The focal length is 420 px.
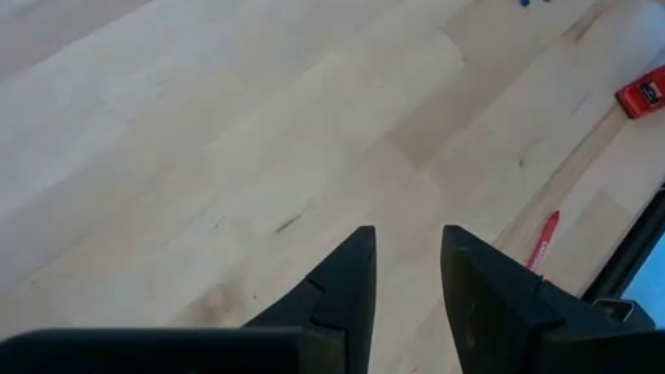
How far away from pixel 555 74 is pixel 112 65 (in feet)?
1.426

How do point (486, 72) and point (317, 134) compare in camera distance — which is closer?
point (317, 134)

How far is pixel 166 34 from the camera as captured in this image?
38.8 centimetres

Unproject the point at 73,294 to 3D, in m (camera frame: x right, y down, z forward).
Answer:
(-0.189, 0.079, 0.325)

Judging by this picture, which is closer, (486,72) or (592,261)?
(592,261)

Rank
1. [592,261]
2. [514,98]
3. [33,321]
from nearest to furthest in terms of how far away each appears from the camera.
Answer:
1. [33,321]
2. [592,261]
3. [514,98]

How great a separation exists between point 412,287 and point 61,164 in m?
0.300

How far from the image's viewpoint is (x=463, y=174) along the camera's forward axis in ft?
1.280

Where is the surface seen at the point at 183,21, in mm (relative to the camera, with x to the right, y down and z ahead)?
(-135, -152, 394)

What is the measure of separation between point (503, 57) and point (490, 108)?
65mm

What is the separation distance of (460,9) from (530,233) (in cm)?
24.7

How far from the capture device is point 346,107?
39.2 cm

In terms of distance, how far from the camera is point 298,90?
0.391 m

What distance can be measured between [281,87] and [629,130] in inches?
14.70

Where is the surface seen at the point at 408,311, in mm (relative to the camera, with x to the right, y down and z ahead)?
(64, 104, 351)

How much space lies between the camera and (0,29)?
14.55 inches

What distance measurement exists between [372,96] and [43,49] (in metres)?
0.283

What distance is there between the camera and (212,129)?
37.1 cm

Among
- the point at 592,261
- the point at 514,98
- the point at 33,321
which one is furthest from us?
the point at 514,98

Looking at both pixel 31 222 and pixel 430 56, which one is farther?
pixel 430 56

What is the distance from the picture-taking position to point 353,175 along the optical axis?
37.6 cm

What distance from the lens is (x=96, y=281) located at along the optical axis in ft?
1.080

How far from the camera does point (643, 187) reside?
16.31 inches
